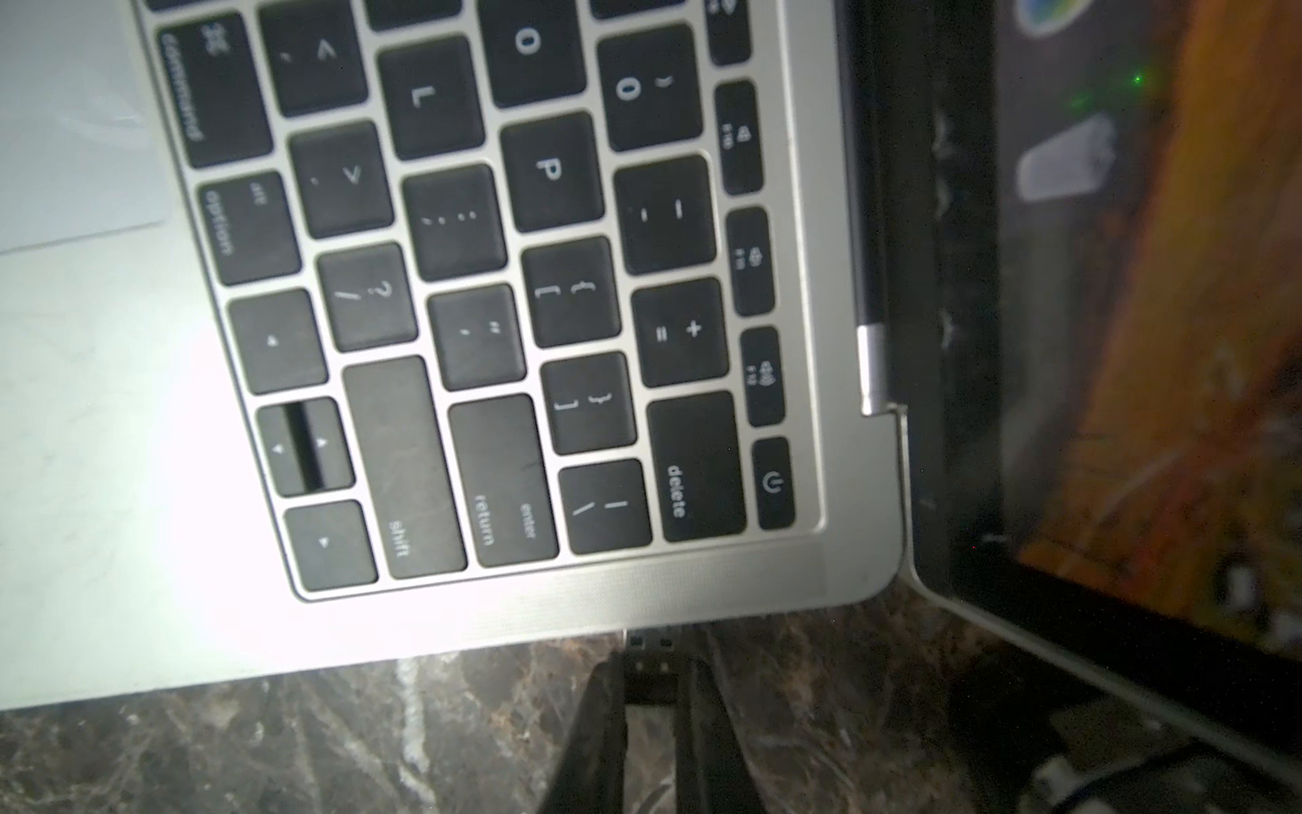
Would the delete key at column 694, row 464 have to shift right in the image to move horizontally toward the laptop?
No.
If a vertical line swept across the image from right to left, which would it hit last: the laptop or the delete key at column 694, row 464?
The laptop.
